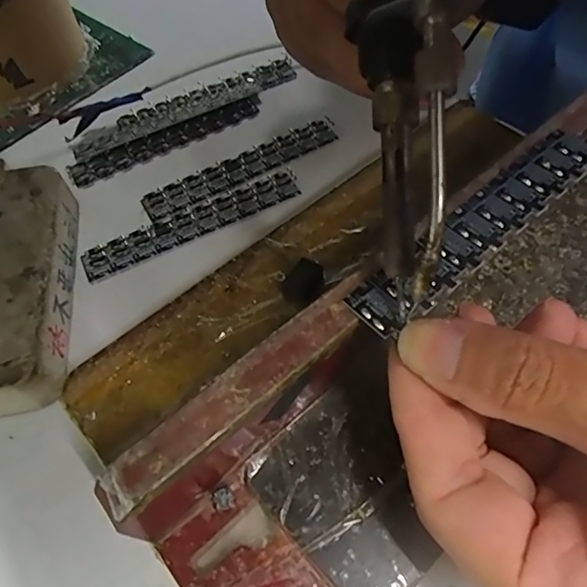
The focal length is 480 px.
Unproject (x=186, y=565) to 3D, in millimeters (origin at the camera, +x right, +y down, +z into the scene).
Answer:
(-32, 82, 148)

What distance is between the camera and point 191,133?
0.266 meters

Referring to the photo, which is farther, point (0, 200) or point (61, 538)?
point (0, 200)

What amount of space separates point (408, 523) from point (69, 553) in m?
0.112

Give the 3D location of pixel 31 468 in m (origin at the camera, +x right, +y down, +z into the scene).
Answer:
(-0.096, 0.064, 0.177)

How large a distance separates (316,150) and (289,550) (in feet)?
0.618

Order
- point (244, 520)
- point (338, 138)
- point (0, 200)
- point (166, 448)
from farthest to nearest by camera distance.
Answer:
point (338, 138)
point (0, 200)
point (244, 520)
point (166, 448)

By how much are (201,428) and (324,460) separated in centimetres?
5.4

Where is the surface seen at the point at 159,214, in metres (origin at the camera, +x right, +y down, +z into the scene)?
(-0.066, -0.039, 0.236)

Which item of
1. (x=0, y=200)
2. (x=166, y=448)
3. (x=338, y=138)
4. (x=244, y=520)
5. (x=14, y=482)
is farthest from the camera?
(x=338, y=138)

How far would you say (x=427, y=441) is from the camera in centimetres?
12.5

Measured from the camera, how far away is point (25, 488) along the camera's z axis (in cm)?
17.3

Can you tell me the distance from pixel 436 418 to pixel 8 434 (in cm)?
15.6

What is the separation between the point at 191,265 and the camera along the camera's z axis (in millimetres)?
221

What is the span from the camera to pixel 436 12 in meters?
0.114

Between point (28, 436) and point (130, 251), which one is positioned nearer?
point (28, 436)

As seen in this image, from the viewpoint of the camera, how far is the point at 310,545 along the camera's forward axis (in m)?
0.149

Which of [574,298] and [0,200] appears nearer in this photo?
[574,298]

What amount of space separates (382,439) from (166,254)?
0.126 metres

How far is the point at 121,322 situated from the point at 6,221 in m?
0.067

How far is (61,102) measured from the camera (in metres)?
0.283

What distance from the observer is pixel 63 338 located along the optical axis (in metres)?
0.196

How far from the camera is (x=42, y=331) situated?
0.597ft
